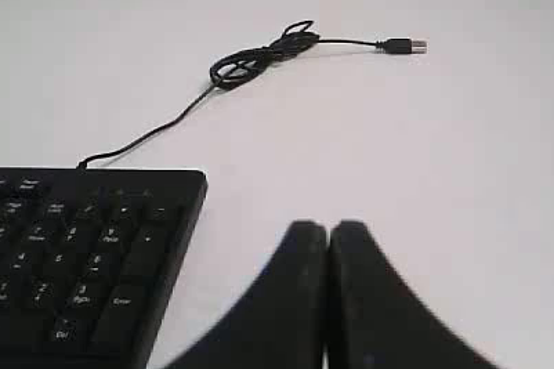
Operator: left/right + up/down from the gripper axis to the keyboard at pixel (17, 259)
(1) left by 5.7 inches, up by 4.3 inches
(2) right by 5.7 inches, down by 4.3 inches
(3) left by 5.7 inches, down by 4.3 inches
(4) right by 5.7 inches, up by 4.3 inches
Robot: 3
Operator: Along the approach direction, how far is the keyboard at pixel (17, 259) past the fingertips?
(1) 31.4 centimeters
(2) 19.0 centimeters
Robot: 2
